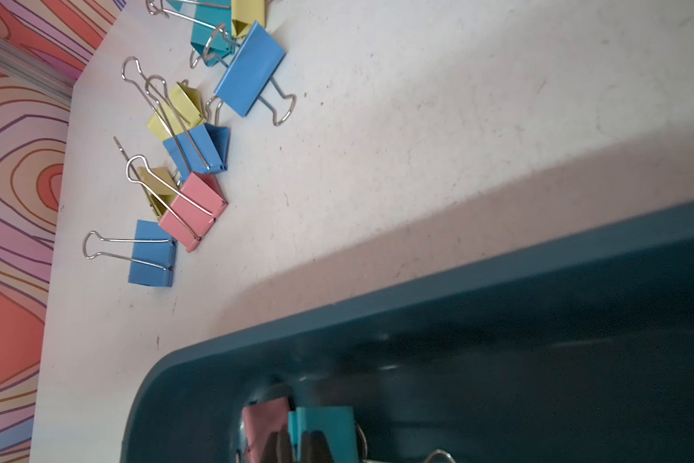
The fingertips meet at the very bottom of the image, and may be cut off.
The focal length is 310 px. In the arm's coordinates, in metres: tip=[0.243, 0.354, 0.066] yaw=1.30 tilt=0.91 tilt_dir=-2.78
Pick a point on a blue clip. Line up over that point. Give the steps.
Blue clip: at (208, 136)
Going straight down, the gripper lands at: (378, 420)
Offset right in the picture ≈ -0.116 m
Offset up in the picture ≈ 0.172 m
Picture right, in the arm's axes = (cos(yaw), sin(yaw)) = (cos(1.30), sin(1.30)) = (0.267, 0.964)
Picture up, in the arm's axes = (-sin(yaw), cos(yaw)) = (-0.964, 0.267)
Move = offset right · picture right + offset up · picture up = -0.116 · (0.267, 0.964) + 0.172 · (-0.964, 0.267) = (-0.197, -0.066) m
Goal = tip + move = (0.243, 0.354) + (-0.197, -0.066) = (0.046, 0.288) m
Distance to move = √((-0.197)² + (-0.066)²) = 0.208 m
Lined up to begin with (within 0.02 m)? 0.208 ≥ 0.02, so no
